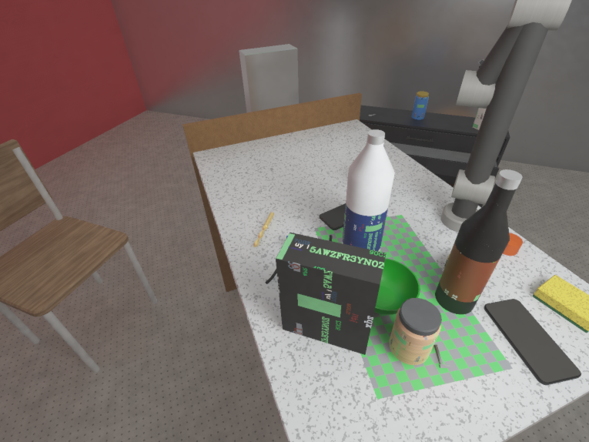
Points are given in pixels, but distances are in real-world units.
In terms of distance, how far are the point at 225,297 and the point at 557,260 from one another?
185.0cm

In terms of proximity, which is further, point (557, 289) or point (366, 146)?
point (557, 289)

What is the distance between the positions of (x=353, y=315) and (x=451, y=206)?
19.47 inches

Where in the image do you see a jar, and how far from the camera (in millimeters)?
[415, 331], 515 millimeters

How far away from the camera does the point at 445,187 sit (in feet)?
3.24

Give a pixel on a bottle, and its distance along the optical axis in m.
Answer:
[368, 195], 0.621 m

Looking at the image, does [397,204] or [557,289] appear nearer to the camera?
[557,289]

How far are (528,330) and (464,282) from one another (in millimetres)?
157

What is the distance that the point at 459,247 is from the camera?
57.5 centimetres

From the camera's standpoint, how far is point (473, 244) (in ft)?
1.79

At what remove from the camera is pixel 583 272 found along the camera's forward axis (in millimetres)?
1764

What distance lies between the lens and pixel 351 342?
58.2 cm

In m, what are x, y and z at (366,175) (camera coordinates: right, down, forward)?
(0.132, -0.085, 0.603)

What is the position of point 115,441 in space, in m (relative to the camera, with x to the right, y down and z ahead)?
(-0.668, 0.821, 1.224)

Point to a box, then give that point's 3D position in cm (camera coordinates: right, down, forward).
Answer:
[329,290], at (5.4, 10.9, 51.3)

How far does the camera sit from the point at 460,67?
2389mm

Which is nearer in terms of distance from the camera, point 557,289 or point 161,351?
point 557,289

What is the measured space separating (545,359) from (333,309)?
1.258 ft

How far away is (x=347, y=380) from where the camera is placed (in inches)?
22.09

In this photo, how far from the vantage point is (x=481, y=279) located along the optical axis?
1.908 feet
